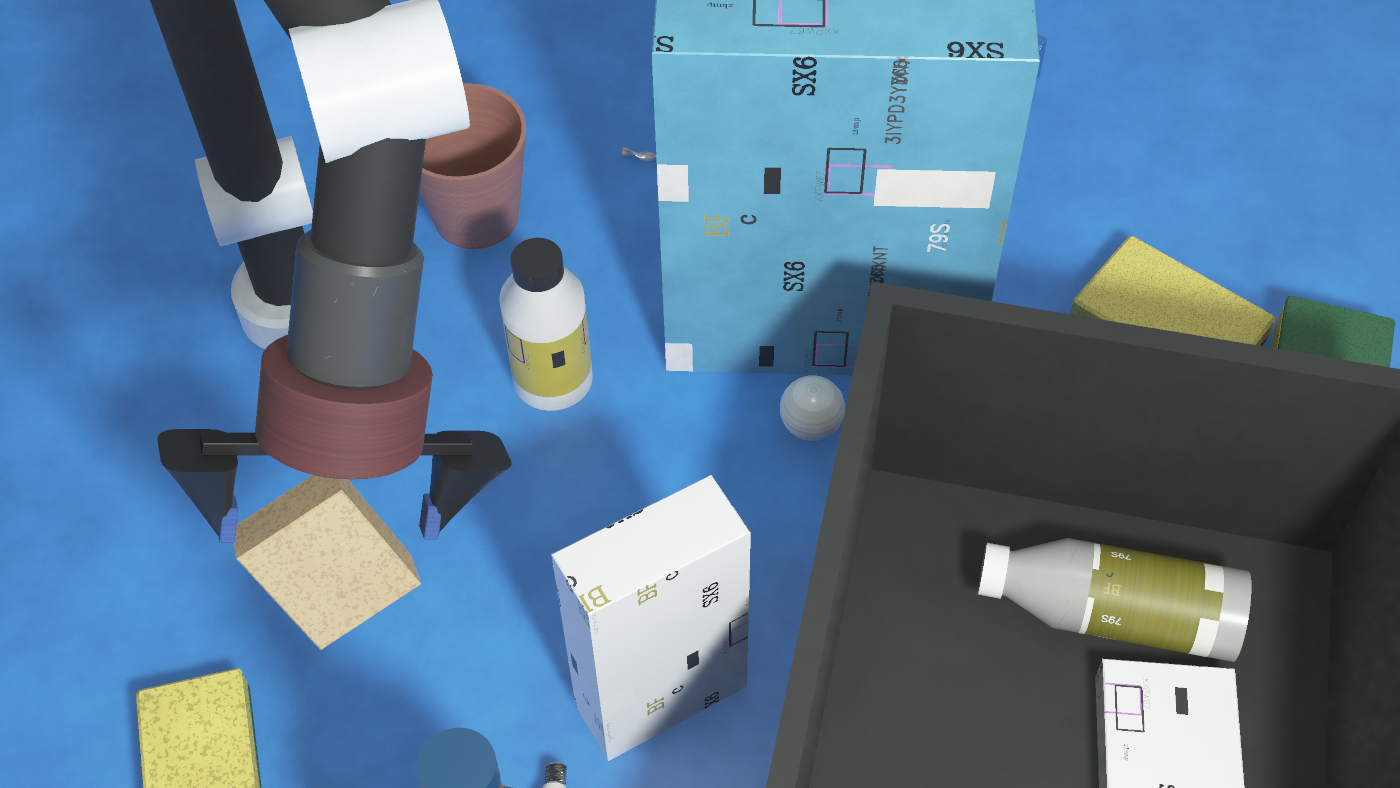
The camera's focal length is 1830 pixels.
What's the range from the camera to the box seen at (656,615)?
(A) 243.8 cm (B) 90.5 cm (C) 148.5 cm
(B)
Estimate depth: pixel (940,635).
(A) 211.9 cm (B) 427.9 cm (C) 105.0 cm
(C)
How far apart, point to point, are the box seen at (656,615) and pixel (349,650)?
(A) 10.3 cm (B) 23.5 cm (C) 15.6 cm
(B)
How far into the scene is pixel (1390,411), counting from the camera?
(A) 95.7 cm (B) 282.8 cm (C) 164.5 cm
(A)
At what distance from the camera does the bottle seen at (1125,594) appear?
(A) 208.3 cm (B) 145.0 cm (C) 299.4 cm (D) 100.9 cm
(D)
How far does the camera sit from pixel (1330,316)?
(A) 234.8 cm (B) 113.5 cm (C) 485.7 cm
(B)
What is the depth value of pixel (17,543)?
(A) 166.2 cm (B) 109.4 cm (C) 383.6 cm (D) 252.5 cm
(B)
